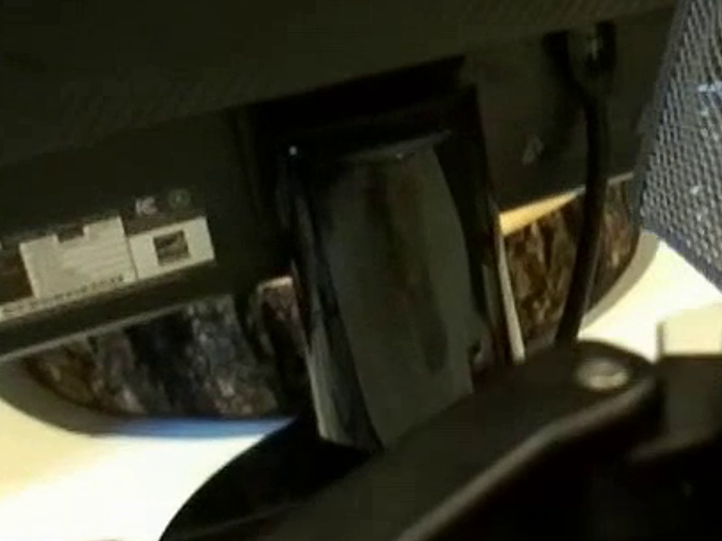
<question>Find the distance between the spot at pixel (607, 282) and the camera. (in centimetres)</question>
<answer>62.4 centimetres</answer>
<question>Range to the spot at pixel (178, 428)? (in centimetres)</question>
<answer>59.6 centimetres</answer>
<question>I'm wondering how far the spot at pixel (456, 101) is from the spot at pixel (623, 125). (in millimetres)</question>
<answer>82 millimetres</answer>
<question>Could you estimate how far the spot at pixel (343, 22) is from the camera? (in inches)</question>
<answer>15.4 inches</answer>
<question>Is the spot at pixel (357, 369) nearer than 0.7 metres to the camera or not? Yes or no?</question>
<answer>yes</answer>
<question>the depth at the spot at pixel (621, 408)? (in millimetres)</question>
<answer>114 millimetres</answer>
